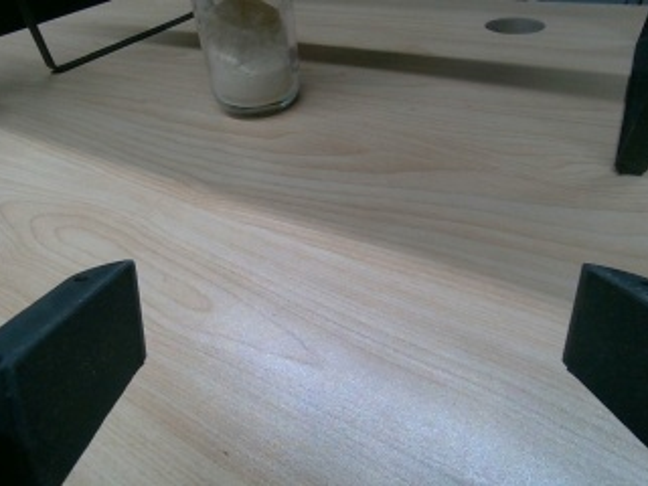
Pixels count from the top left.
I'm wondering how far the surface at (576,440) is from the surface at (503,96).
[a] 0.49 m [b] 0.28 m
b

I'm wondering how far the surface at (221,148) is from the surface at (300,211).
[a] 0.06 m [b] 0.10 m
b

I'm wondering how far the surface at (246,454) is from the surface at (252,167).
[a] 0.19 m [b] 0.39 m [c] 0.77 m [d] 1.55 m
a

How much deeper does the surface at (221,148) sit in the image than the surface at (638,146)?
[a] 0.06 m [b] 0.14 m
a

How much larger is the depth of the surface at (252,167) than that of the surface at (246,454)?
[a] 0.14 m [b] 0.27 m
a

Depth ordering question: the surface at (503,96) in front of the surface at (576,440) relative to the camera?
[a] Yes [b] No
b

